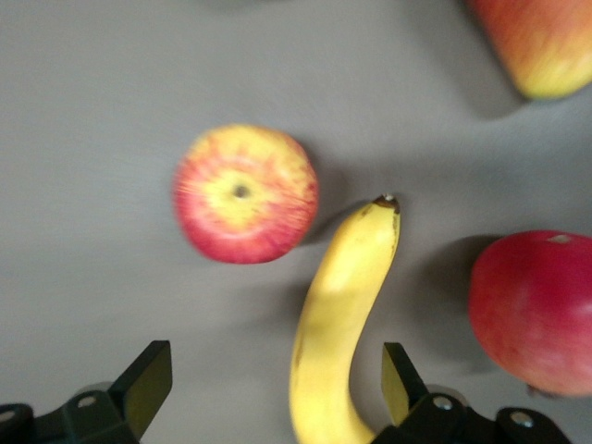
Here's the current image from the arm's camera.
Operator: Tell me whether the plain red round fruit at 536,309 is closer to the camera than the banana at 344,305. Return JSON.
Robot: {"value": true}
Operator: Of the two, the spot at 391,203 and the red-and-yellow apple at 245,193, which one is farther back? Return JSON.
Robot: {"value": "spot at 391,203"}
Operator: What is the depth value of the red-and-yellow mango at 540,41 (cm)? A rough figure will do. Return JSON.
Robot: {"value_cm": 16}
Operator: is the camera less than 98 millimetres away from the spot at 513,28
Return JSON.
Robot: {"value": false}
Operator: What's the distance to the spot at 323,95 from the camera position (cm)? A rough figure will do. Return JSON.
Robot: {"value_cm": 22}
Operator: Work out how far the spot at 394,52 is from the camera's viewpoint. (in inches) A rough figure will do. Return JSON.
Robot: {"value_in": 8}
